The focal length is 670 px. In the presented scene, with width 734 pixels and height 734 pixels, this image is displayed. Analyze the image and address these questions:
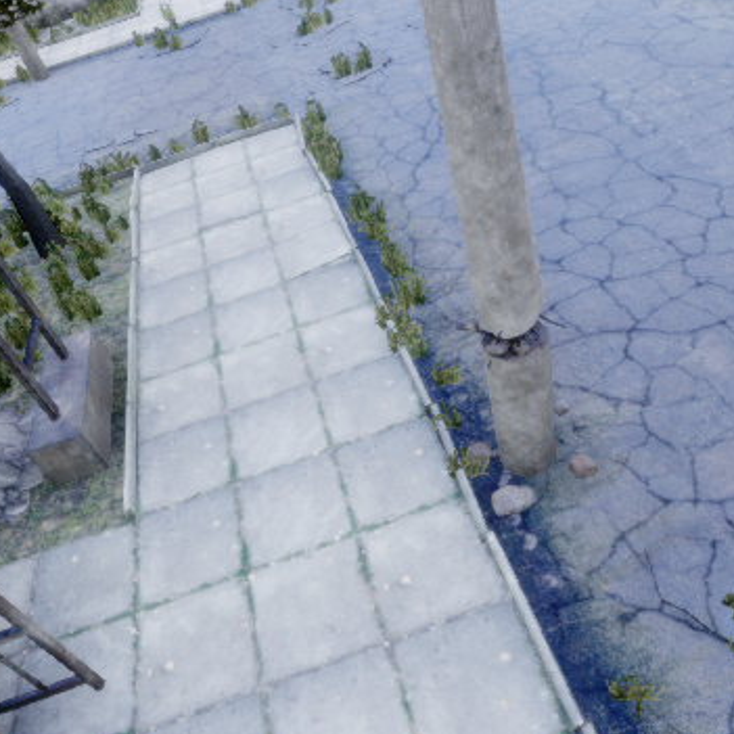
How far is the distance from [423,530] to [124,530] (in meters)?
2.90

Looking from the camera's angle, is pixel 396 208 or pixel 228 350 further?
pixel 396 208

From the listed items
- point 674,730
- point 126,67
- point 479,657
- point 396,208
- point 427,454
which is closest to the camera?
point 674,730

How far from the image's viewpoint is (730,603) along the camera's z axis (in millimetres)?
4695

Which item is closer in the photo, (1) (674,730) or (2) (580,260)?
(1) (674,730)

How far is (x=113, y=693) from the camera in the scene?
532cm

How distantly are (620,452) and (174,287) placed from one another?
20.5 feet

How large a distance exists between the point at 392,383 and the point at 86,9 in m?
22.0

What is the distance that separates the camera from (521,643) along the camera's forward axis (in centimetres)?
492

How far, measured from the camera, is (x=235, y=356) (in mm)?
7923

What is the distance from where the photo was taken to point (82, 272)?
9.74 m

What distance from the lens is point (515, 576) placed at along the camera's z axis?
16.9 ft

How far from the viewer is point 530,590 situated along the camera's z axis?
518 cm

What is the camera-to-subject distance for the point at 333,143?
11207 mm

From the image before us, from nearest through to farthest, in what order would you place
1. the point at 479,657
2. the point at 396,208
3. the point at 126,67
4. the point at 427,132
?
1. the point at 479,657
2. the point at 396,208
3. the point at 427,132
4. the point at 126,67

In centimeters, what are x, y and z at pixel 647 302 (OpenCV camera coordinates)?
(294, -69, 706)

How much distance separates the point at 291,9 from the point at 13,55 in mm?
9778

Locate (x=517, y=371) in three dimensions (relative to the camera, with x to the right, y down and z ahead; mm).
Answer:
(1122, 22, 5016)

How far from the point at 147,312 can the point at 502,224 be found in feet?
19.7

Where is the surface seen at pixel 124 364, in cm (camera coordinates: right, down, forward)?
(-302, -4, 828)

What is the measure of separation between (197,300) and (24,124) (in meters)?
10.4

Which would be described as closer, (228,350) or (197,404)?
(197,404)

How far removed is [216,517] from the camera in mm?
6312
